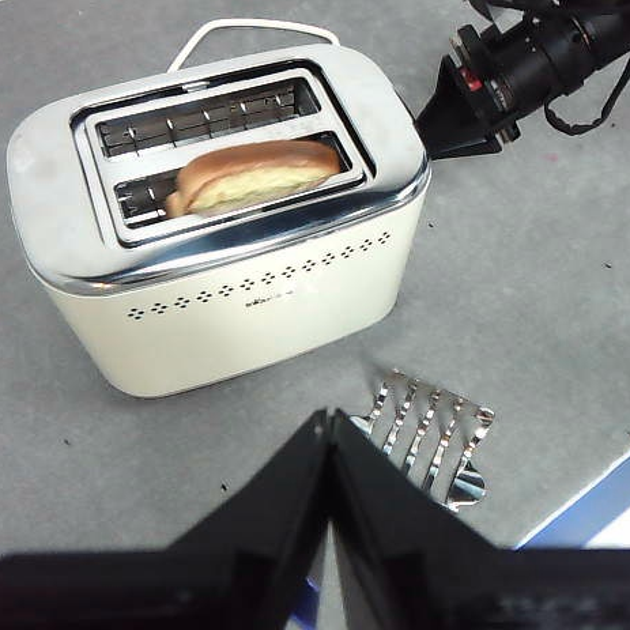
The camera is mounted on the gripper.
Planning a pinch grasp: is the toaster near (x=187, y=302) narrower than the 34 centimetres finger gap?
Yes
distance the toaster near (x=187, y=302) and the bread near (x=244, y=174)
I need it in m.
0.081 metres
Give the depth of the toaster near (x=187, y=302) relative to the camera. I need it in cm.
36.0 centimetres
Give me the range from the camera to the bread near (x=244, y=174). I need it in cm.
34.5 centimetres
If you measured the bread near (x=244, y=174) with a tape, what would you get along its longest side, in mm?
100 millimetres
